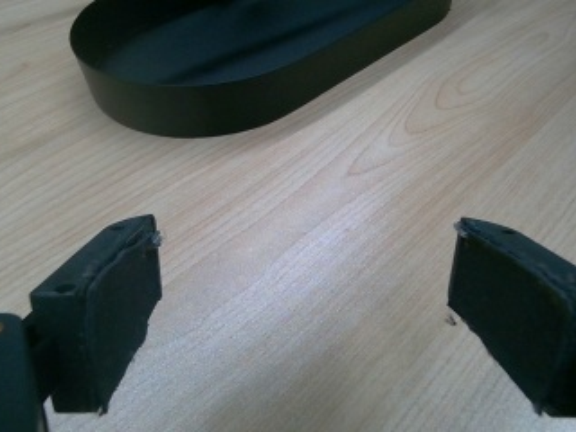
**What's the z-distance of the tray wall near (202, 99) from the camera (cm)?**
Its depth is about 18.7 centimeters.

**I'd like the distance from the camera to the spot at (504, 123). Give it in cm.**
I'd estimate 21.1 centimeters.

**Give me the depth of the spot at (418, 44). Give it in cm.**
Approximately 26.6 centimeters.

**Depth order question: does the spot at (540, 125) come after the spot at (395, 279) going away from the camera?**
yes

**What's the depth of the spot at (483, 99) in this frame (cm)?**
Around 22.5 centimeters.

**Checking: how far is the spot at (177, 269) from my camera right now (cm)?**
The camera is 15.2 centimeters from the spot at (177, 269).

